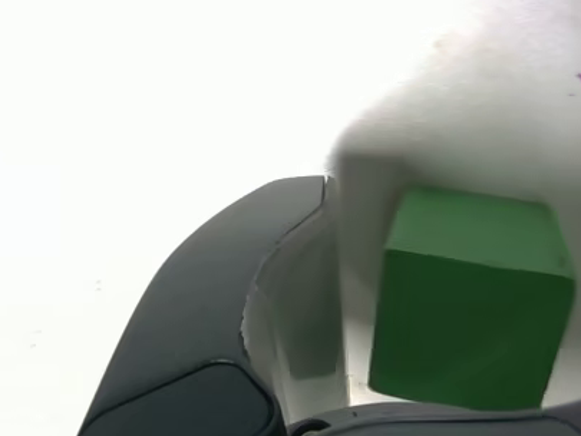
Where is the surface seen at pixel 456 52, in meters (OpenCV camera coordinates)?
(0.041, -0.040, 0.134)

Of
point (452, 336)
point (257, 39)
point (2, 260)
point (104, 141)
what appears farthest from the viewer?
point (2, 260)

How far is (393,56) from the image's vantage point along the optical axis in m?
0.139

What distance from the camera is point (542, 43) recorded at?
0.128 metres

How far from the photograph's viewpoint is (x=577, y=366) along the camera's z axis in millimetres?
158

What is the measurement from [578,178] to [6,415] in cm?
24.4

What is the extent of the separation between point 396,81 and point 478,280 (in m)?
0.057

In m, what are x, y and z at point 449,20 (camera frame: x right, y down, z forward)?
(0.038, -0.047, 0.132)

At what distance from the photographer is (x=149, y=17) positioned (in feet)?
0.507

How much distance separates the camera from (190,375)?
0.245 ft

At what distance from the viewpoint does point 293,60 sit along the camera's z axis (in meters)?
0.147

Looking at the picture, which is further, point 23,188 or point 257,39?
point 23,188

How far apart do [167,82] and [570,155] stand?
0.110 m

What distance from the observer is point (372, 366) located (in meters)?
0.126

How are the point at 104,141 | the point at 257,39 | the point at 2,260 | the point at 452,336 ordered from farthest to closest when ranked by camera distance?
1. the point at 2,260
2. the point at 104,141
3. the point at 257,39
4. the point at 452,336

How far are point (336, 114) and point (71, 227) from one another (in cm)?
10.1

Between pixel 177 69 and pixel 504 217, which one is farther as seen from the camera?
pixel 177 69

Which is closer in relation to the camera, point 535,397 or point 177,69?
point 535,397

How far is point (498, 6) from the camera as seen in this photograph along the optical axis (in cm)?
12.8

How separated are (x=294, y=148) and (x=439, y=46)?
1.85 inches

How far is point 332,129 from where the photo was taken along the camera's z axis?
0.498 feet

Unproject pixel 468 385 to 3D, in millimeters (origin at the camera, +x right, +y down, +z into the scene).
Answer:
(40, 38, 122)

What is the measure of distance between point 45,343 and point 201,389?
0.172 metres
